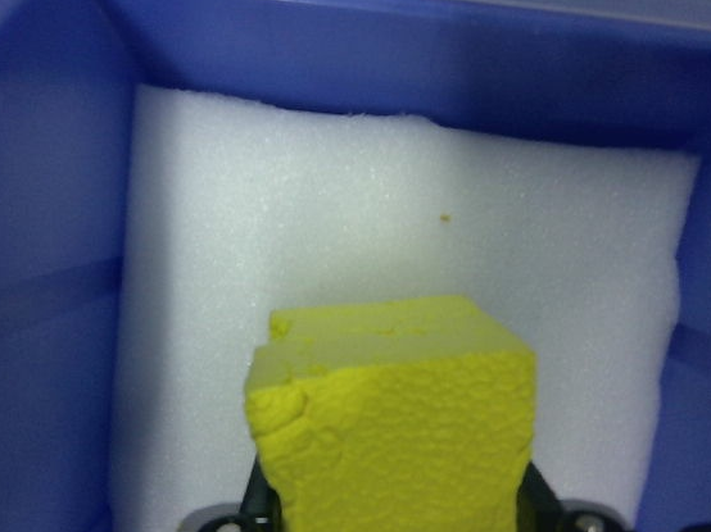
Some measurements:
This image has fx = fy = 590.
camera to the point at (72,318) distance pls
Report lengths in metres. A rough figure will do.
0.17
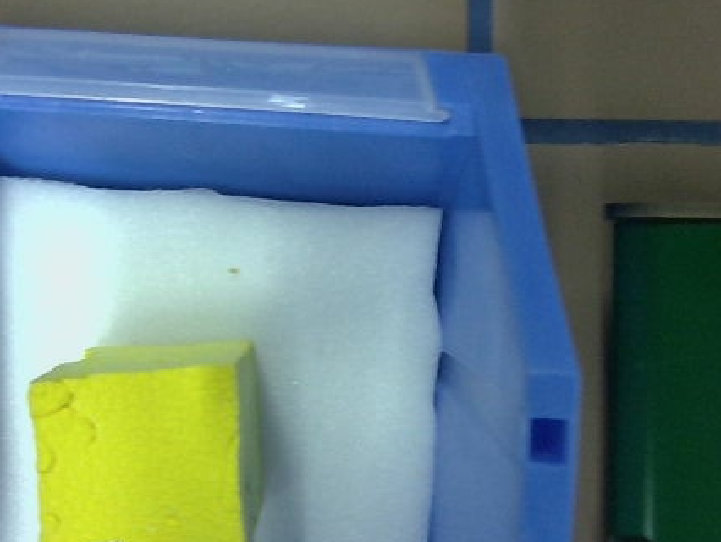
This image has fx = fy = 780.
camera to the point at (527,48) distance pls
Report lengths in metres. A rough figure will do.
0.31
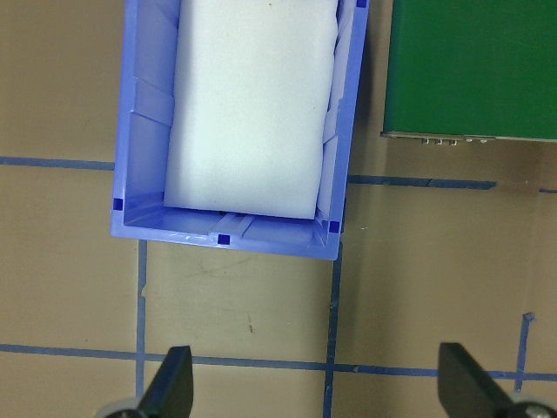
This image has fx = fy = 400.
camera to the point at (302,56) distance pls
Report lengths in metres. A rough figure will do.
0.44
